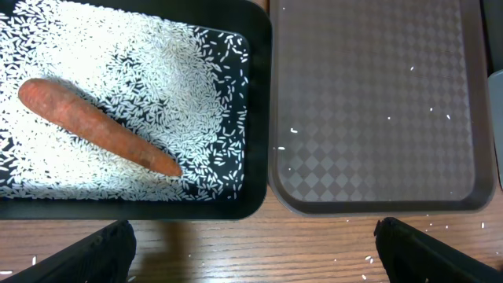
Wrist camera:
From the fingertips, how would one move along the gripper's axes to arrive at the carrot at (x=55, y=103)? 142 mm left, 17 mm up and 104 mm forward, relative to the hand.
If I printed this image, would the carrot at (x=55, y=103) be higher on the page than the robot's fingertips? Yes.
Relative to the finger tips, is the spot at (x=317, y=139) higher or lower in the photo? In the photo, the spot at (x=317, y=139) appears higher than the finger tips.
